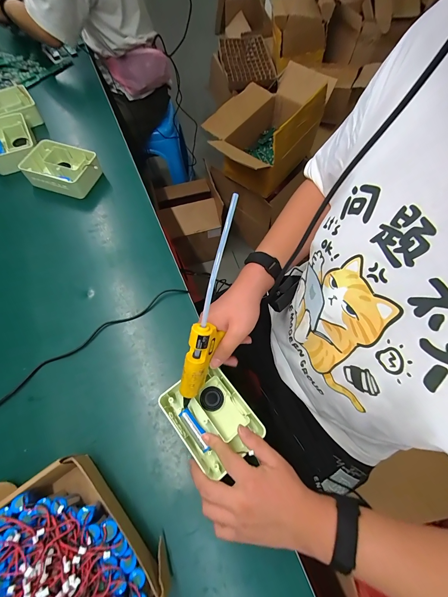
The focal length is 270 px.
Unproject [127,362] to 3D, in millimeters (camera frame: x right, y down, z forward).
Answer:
(-169, 111, 466)

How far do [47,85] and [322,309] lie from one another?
1069 mm

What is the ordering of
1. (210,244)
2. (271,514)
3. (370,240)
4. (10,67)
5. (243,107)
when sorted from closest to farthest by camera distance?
(370,240)
(271,514)
(10,67)
(243,107)
(210,244)

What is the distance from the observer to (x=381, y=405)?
30.1cm

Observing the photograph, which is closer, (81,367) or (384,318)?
(384,318)

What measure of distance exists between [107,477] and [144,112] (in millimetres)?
1256

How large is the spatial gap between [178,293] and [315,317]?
27.7 centimetres

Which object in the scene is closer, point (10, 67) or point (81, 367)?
point (81, 367)

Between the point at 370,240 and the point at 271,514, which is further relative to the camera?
the point at 271,514

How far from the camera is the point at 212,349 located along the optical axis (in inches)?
15.47

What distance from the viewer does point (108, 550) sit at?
30.4 centimetres

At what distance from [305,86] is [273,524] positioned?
1.364m

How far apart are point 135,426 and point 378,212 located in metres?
0.444

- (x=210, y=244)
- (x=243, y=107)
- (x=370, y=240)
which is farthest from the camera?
(x=210, y=244)

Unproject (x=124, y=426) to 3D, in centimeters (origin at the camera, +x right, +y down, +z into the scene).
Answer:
(-15.9, 20.5, 42.6)

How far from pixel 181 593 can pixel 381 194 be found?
537 mm

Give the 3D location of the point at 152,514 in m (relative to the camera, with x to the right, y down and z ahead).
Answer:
(-0.103, 0.310, 0.382)

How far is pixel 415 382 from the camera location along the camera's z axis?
0.244 meters

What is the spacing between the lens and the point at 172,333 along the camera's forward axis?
50.1 cm

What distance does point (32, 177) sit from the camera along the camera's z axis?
1.965ft

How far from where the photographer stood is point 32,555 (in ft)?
0.981

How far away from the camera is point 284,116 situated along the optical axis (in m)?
1.111

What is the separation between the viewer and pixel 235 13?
193.0 cm
